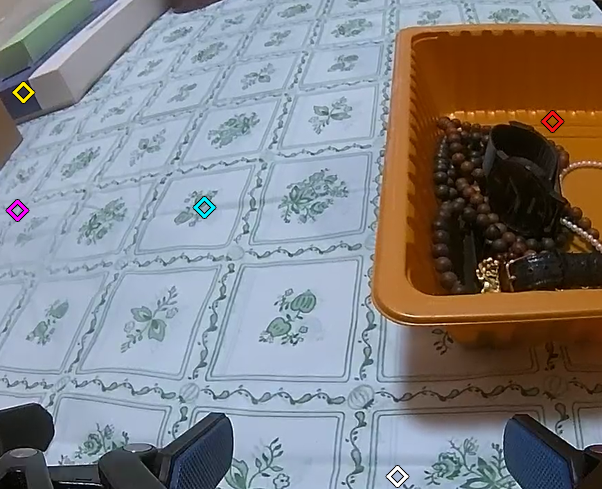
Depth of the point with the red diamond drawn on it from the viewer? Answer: 352 millimetres
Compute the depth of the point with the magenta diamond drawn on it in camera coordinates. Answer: 468 millimetres
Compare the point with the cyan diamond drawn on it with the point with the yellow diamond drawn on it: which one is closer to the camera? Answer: the point with the cyan diamond drawn on it
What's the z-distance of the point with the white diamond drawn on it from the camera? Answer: 195 millimetres
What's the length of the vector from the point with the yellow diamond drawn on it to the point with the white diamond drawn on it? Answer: 682 millimetres
